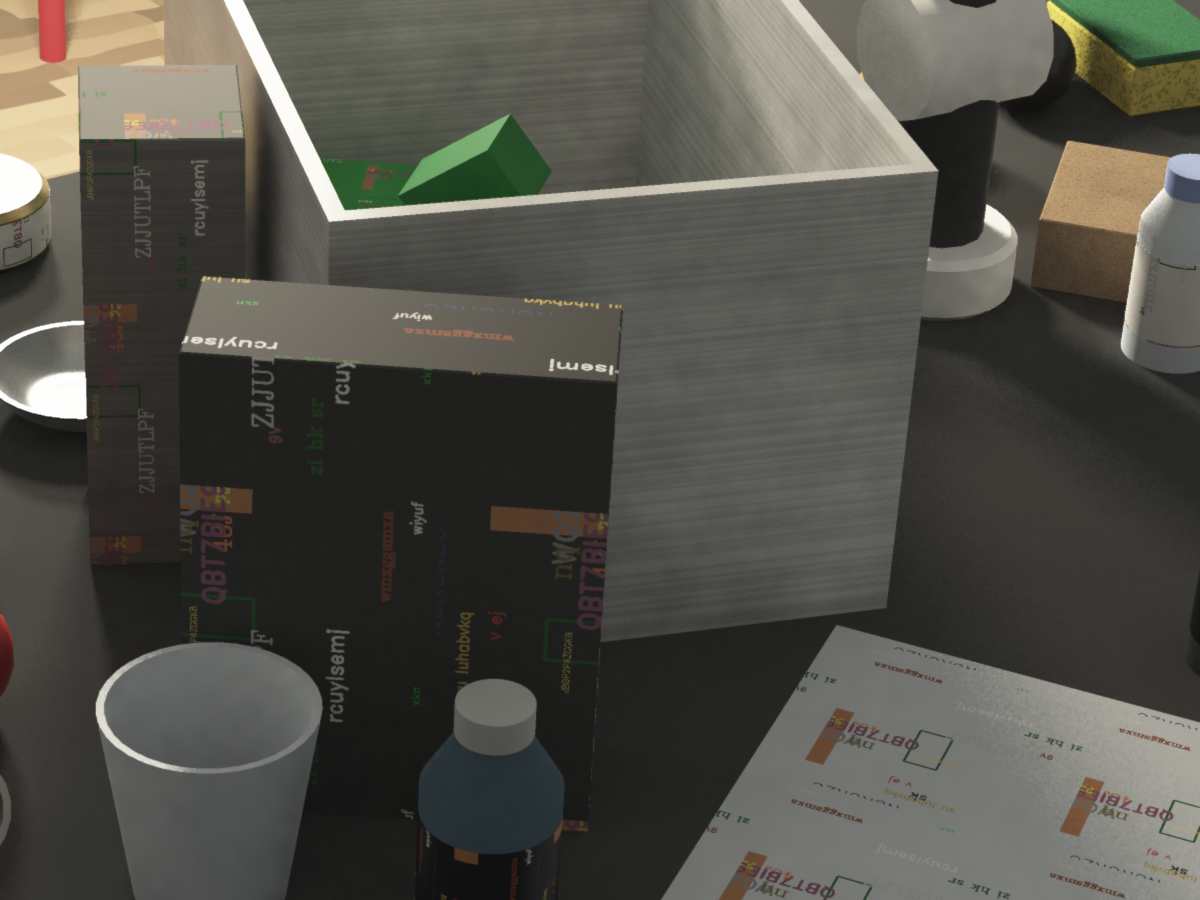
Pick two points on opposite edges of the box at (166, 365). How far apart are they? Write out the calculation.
Real size ~ 22.4 cm
Edge pixels: (160, 65), (170, 562)
Size in the image = sqrt((170 - 160)**2 + (562 - 65)**2) = 497 px
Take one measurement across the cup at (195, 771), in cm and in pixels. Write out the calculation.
Real size ~ 7.5 cm
Edge pixels: (108, 771), (309, 771)
Size in the image = 309 - 108 = 201 px
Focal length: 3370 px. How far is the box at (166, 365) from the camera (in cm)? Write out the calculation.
Distance from the camera = focal length * real size / size in the image = 3370 * 22.4 / 497 = 151.9 cm
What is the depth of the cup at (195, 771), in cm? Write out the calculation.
Distance from the camera = focal length * real size / size in the image = 3370 * 7.5 / 201 = 125.7 cm
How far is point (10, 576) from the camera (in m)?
1.506
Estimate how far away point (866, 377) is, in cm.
145.5
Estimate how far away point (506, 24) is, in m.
1.738
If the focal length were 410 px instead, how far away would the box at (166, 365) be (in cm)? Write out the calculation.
Distance from the camera = focal length * real size / size in the image = 410 * 22.4 / 497 = 18.5 cm
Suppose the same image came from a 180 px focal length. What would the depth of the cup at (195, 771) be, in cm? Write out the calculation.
Distance from the camera = focal length * real size / size in the image = 180 * 7.5 / 201 = 6.7 cm
